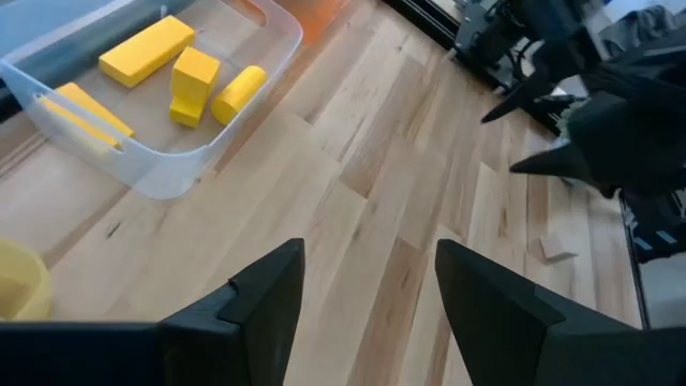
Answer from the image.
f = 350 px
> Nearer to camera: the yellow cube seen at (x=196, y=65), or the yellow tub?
the yellow tub
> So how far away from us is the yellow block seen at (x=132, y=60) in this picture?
30cm
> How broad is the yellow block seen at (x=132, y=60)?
3cm
